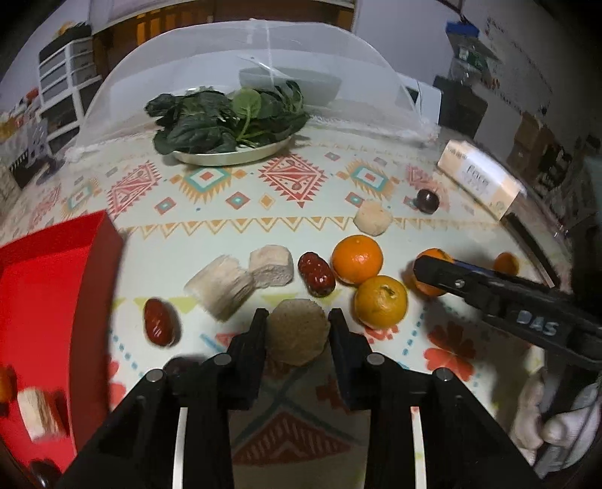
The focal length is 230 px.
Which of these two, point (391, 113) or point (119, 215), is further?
point (391, 113)

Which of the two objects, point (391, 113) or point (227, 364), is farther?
point (391, 113)

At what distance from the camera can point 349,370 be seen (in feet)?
0.249

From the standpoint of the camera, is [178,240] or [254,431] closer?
[254,431]

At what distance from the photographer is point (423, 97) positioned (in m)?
0.709

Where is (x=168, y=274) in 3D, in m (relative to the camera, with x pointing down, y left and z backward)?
(0.014, 0.093, -0.145)

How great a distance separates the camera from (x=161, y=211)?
7.18 inches

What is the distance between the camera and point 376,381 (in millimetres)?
68

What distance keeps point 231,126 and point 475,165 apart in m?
0.341

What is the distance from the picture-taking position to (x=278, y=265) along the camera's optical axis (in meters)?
0.131

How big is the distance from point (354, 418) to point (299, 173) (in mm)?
226

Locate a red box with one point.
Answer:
[49, 297]

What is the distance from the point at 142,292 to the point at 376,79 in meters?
0.459

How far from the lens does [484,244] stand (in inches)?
8.47

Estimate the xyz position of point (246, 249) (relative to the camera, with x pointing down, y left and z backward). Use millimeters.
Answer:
(-4, 39, -168)

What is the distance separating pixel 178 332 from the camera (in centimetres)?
12.2

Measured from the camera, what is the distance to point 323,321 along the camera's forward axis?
107 millimetres

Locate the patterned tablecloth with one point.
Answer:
[233, 222]

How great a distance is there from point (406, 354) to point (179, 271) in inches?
6.52
